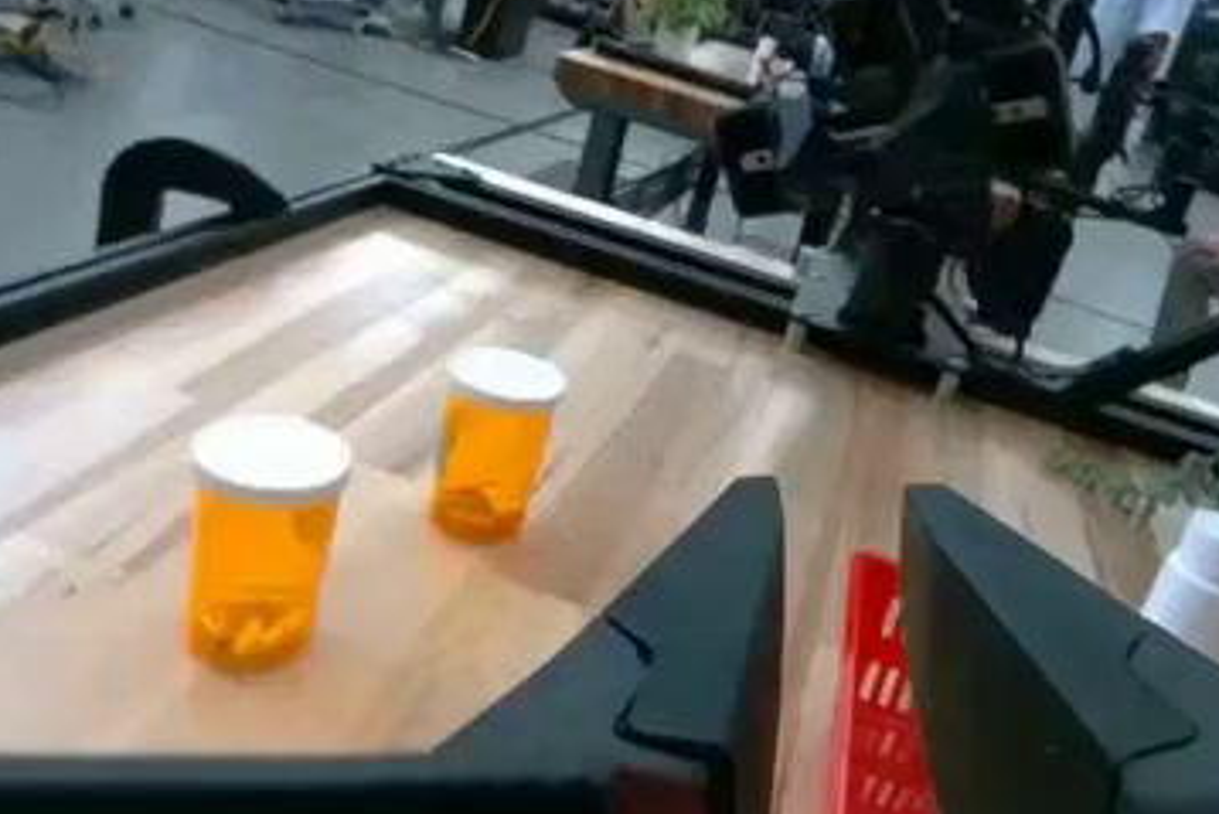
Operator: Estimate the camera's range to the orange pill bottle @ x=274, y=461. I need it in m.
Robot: 0.319m, roughly.
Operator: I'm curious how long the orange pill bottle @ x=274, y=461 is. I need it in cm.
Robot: Estimated 7.5cm.
